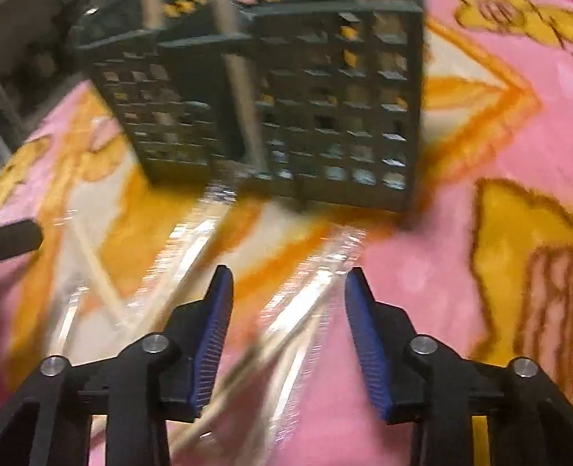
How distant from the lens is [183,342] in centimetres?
8.6

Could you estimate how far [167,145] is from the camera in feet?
0.637

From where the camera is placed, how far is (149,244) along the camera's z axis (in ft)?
0.659

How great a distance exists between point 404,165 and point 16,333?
25.7 centimetres

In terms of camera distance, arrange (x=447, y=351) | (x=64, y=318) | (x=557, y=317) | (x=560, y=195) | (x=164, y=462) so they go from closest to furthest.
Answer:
(x=164, y=462)
(x=447, y=351)
(x=557, y=317)
(x=560, y=195)
(x=64, y=318)

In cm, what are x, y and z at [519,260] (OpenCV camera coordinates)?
(11.2, 1.7, 14.3)

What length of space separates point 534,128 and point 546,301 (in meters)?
0.124

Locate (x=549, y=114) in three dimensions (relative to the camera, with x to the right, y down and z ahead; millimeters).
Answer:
(189, -78, 189)

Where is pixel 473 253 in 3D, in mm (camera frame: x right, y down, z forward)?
(89, 12, 152)

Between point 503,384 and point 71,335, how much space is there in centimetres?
20.6

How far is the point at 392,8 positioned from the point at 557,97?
208 millimetres

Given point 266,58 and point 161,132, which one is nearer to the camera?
point 266,58

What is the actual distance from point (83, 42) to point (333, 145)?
149mm

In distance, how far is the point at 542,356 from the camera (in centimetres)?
11.6

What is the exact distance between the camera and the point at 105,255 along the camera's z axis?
0.203 metres

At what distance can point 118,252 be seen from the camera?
0.665 ft

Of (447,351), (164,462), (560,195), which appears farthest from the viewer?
(560,195)

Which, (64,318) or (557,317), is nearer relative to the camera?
(557,317)

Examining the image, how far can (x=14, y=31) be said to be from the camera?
787 millimetres

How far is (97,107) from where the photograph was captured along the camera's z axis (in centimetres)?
33.9

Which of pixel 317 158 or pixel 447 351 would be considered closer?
pixel 447 351

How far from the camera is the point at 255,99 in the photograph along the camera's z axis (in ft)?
0.468

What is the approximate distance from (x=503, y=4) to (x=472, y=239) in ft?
1.182
